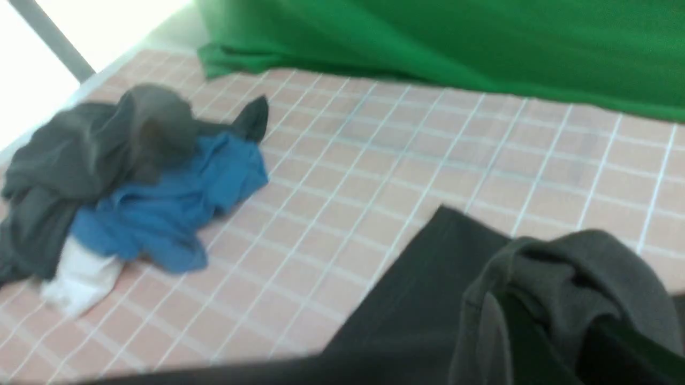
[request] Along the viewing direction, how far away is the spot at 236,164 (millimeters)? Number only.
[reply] 548
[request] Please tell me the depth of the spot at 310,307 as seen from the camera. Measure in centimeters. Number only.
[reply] 44.2
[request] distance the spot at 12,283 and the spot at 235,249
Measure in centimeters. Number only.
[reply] 29.7
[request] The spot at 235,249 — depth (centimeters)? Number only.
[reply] 51.7
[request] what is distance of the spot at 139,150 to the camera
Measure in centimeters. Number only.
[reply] 50.3
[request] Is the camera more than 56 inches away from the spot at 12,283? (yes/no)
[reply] no
